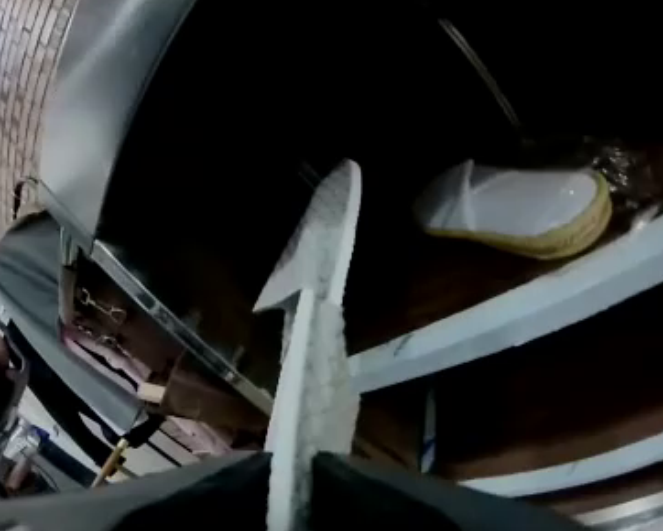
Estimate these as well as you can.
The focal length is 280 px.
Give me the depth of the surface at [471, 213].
24.3 centimeters

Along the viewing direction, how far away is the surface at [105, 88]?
11.0 centimeters

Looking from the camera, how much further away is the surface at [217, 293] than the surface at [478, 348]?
7.6 centimeters

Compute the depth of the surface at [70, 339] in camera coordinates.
39.2 centimeters

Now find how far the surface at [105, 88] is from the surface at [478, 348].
27.1 centimeters

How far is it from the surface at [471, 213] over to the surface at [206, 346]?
26.0 centimeters

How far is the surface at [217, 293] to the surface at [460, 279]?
21.7 centimeters

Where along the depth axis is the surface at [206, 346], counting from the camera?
21.0 centimeters

